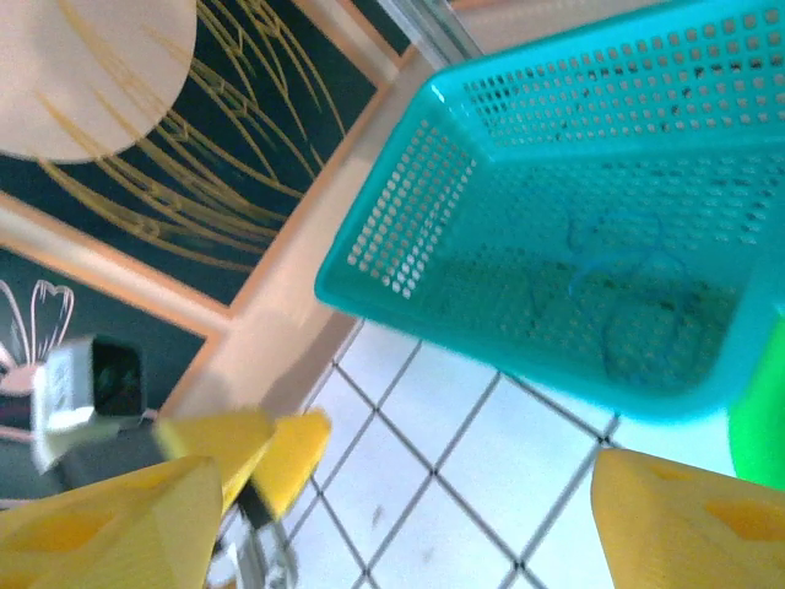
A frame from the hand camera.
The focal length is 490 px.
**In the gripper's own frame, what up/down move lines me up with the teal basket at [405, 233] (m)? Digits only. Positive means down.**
0.088

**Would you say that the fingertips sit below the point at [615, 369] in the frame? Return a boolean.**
True

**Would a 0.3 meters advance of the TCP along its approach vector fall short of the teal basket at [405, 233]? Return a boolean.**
True

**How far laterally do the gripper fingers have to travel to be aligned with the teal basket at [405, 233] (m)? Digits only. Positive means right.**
0.010

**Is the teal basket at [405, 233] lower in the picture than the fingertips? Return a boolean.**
False

